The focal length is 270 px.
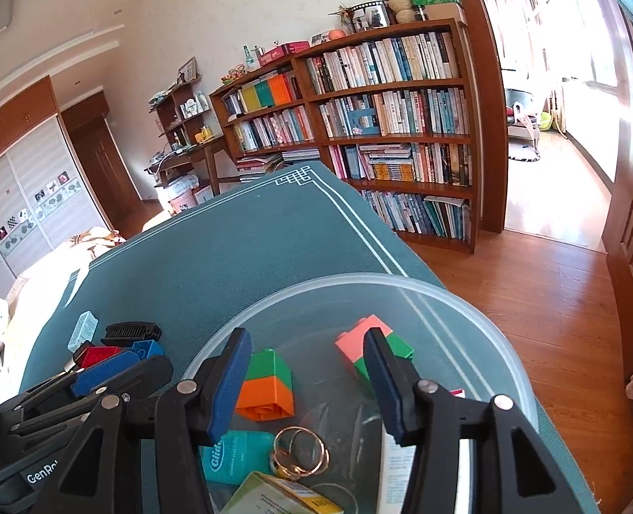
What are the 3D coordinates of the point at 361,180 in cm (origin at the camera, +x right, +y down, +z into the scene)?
(24.4, -41.1, 141.2)

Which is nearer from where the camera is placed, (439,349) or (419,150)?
(439,349)

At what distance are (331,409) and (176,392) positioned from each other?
4.59 inches

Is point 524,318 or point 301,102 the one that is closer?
point 524,318

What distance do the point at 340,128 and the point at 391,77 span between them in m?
0.401

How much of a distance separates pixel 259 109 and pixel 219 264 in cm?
153.5

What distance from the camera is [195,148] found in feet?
5.631

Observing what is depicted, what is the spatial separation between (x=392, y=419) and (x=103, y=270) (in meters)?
0.594

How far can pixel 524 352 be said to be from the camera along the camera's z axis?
0.731 m

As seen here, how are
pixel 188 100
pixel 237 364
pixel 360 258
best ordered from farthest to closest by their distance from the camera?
pixel 188 100
pixel 360 258
pixel 237 364

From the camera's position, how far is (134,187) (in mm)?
4053

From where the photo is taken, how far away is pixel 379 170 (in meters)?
1.321

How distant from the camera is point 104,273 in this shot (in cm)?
42.5

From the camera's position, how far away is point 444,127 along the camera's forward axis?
3.255 feet

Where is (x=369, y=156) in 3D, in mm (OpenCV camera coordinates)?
(272, -513, 1299)

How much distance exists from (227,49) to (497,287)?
219.5 cm

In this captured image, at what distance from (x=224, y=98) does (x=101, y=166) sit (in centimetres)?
352.7

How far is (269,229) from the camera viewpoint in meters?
0.360

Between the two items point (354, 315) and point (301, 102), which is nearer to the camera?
point (354, 315)

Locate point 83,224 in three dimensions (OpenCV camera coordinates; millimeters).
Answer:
(-2776, -418, 2346)

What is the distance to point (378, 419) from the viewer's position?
14.1 cm

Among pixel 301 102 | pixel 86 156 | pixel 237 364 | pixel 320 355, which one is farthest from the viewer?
pixel 86 156

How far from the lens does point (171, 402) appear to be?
0.063 meters
